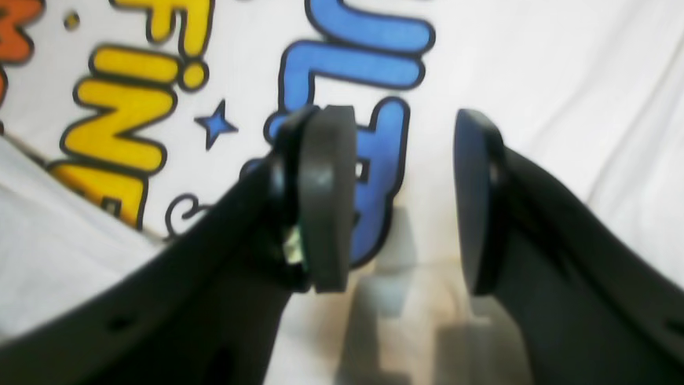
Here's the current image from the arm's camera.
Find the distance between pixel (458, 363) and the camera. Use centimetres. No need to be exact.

17cm.

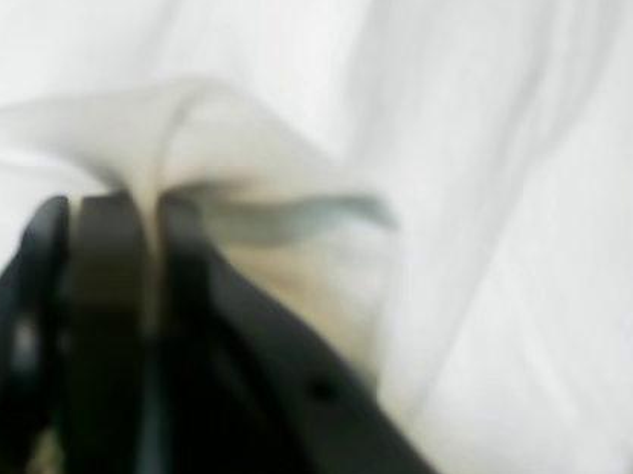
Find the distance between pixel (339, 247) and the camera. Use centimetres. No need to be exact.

14cm.

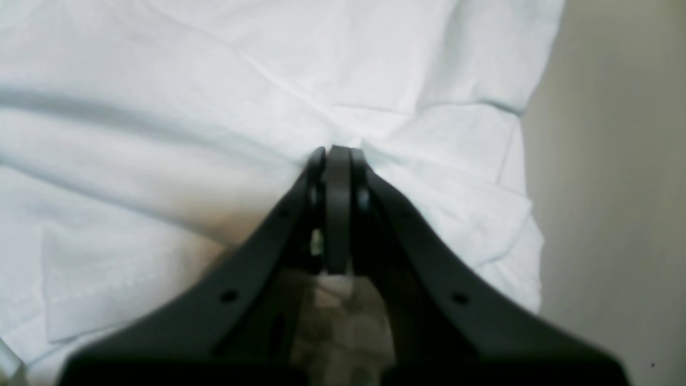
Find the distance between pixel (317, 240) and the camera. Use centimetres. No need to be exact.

10cm.

